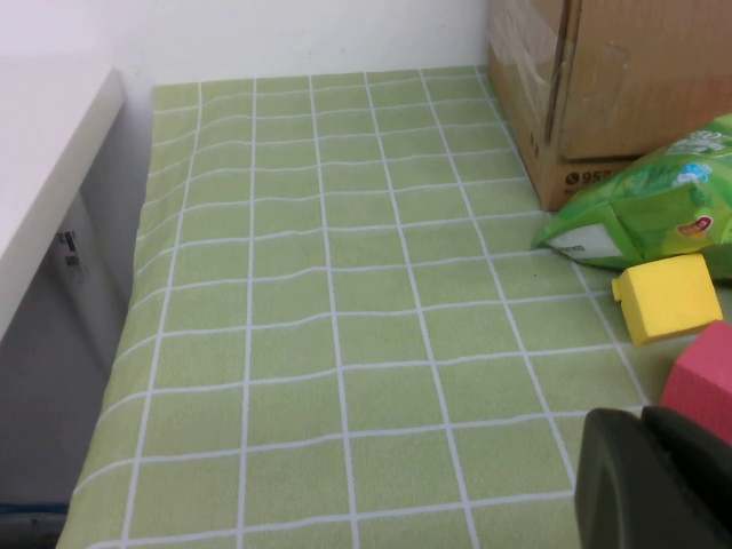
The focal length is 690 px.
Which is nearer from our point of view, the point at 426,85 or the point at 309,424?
the point at 309,424

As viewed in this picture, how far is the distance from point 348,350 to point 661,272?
160 mm

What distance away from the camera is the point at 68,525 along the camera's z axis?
30.2 cm

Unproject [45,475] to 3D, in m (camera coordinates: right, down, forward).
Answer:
(-0.319, 0.192, 0.701)

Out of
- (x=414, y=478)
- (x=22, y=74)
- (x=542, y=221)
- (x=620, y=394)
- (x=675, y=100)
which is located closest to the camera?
(x=414, y=478)

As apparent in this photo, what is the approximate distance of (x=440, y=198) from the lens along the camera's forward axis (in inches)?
18.35

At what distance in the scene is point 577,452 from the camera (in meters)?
0.313

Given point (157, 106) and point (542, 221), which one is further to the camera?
point (157, 106)

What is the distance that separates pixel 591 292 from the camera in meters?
0.392

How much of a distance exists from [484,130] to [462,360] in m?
0.241

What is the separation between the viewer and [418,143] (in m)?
0.522

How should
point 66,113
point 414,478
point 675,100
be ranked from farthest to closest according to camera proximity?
point 66,113 > point 675,100 > point 414,478

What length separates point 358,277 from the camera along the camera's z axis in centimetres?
40.7

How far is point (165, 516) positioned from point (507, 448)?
0.153m

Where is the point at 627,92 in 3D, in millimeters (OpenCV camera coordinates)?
(147, -107, 386)

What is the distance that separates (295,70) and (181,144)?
131 mm

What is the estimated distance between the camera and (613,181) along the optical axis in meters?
0.360

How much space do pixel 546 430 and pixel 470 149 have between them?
0.255 meters

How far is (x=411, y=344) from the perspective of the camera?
0.365 metres

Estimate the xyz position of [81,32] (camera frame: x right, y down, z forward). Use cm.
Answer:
(-23.0, -20.7, 57.3)

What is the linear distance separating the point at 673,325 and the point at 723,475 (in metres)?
0.258

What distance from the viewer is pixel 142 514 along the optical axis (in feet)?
0.977

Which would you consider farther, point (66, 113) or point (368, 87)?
point (368, 87)
